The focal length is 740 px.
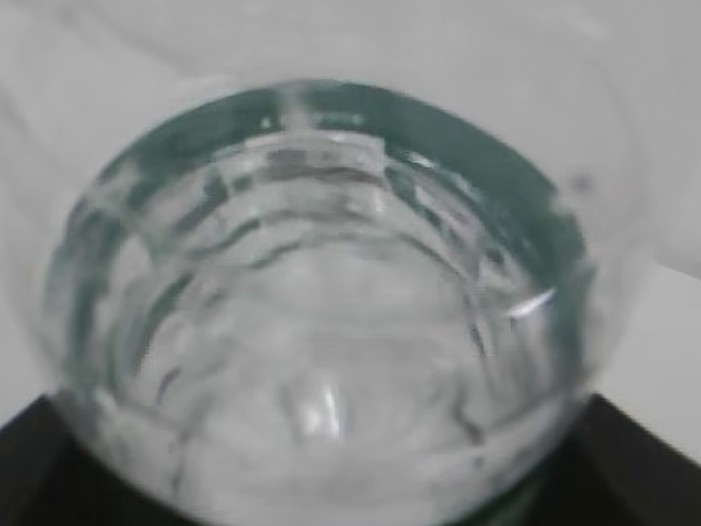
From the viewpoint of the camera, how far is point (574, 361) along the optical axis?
34.2cm

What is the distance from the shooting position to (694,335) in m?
0.383

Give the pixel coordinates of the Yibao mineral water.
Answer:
(315, 266)

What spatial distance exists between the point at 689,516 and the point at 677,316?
344mm

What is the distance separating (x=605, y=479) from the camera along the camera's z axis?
8.2cm

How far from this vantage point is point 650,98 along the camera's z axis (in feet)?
1.266

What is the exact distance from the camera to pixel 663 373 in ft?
1.177

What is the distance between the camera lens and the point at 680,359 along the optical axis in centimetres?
36.8

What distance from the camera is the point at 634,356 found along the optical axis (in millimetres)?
363

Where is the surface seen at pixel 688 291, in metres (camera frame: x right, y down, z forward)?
(0.179, 0.014, 0.409)

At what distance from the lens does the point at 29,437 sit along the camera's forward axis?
8.6 cm

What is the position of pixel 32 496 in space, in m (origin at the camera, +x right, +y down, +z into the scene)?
(-0.031, 0.023, 0.075)

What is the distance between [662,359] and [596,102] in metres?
0.133
